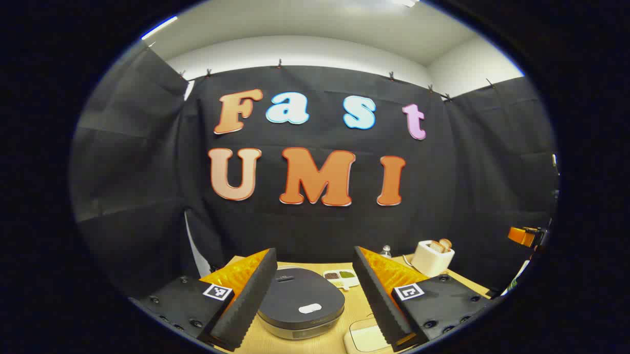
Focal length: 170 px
- What distance is the spot at pixel x=341, y=185 from the camera at?
- 817 millimetres
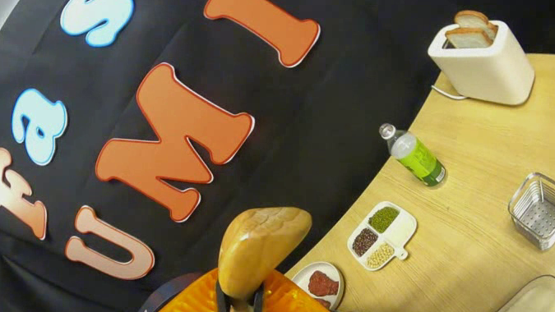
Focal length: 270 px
- What distance is the spot at pixel x=219, y=126 from the camera at?
- 621 millimetres
